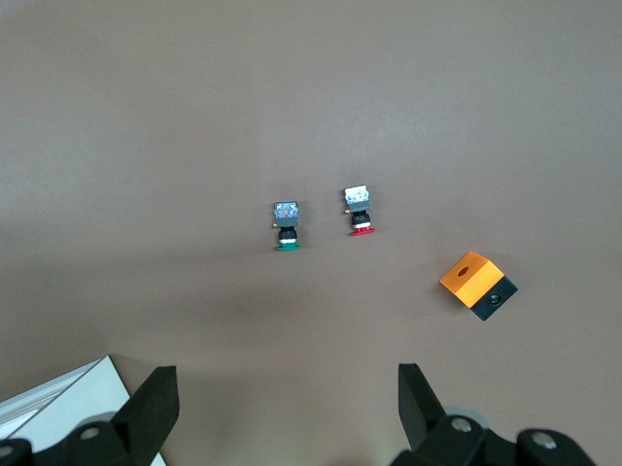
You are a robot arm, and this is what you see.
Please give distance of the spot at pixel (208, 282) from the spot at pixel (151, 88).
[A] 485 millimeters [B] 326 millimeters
[B]
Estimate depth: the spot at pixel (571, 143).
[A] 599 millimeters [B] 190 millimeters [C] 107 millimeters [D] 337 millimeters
[A]
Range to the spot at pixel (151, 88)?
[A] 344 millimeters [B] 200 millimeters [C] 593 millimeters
[C]
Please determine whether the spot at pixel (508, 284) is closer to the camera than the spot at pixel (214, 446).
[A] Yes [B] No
[A]
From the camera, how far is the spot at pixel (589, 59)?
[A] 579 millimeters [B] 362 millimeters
[A]
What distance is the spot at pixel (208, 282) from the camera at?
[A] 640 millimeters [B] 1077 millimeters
[A]
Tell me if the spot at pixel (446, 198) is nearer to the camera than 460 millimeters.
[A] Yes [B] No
[B]
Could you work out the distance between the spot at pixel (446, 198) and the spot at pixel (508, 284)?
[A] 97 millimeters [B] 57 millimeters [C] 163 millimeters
[C]
